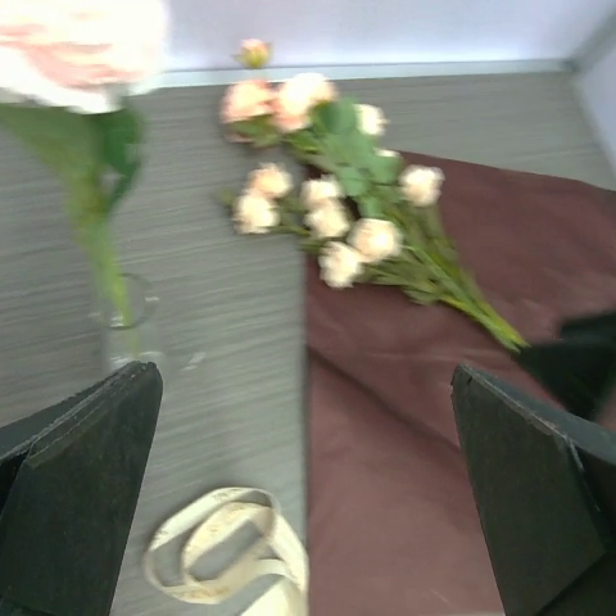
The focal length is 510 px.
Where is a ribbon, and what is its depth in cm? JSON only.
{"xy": [214, 516], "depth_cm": 44.5}
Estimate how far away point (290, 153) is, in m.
0.603
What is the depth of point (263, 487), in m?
0.477
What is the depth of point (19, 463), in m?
0.078
